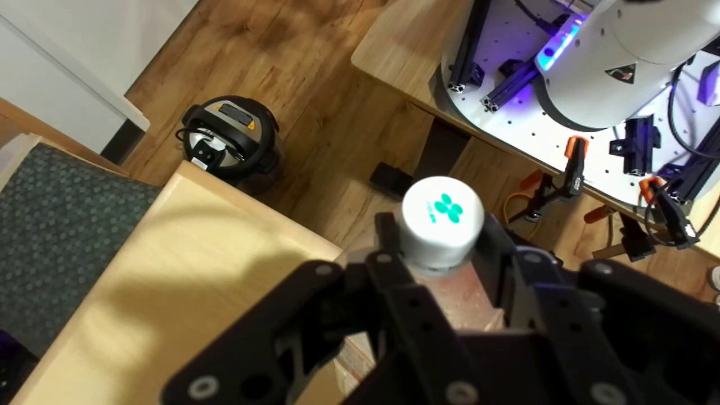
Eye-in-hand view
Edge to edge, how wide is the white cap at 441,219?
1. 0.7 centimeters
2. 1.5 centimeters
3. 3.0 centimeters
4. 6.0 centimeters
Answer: 3
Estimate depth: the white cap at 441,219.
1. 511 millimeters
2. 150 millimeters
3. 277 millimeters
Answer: 2
